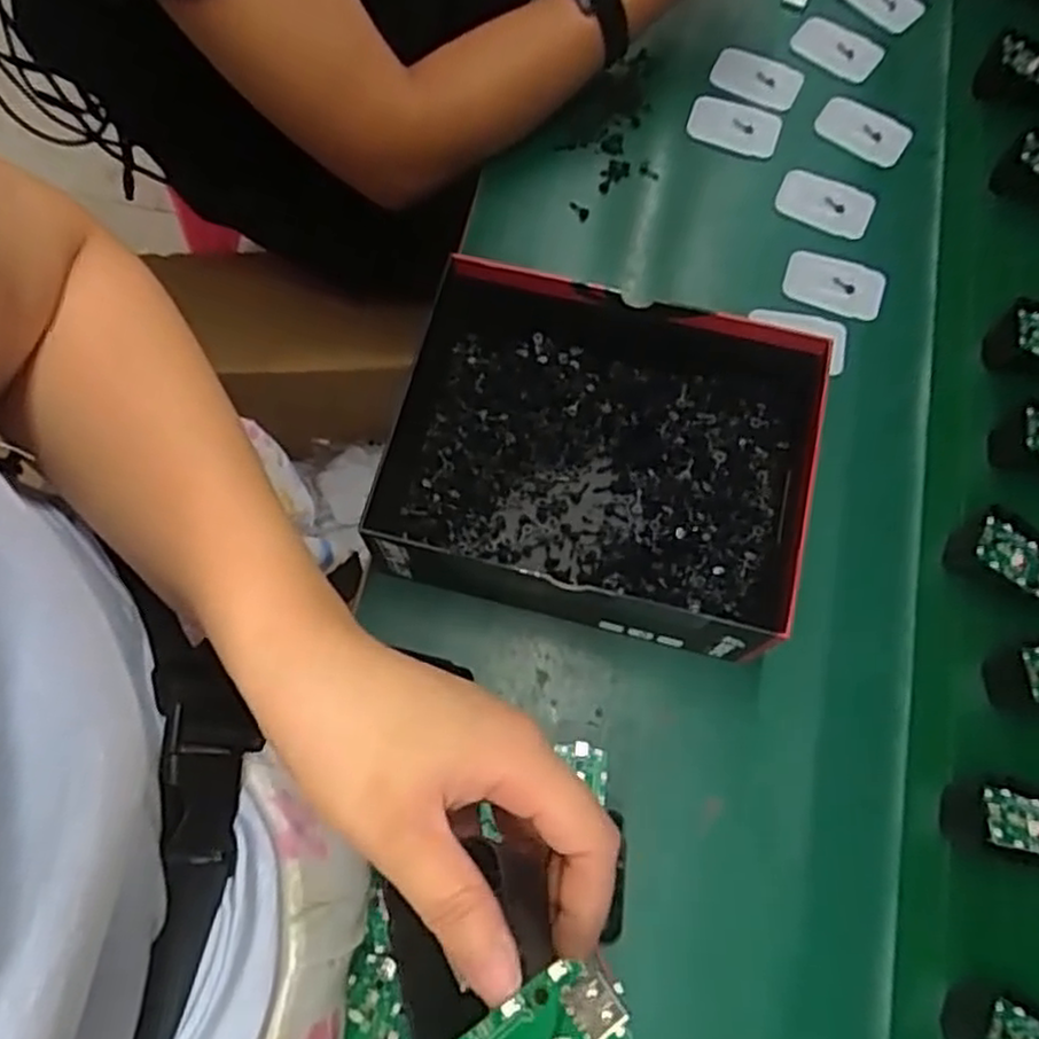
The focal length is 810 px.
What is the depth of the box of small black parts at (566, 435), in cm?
50.7
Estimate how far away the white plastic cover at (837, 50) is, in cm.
67.5
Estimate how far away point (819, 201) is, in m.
0.621
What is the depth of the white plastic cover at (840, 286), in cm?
59.5
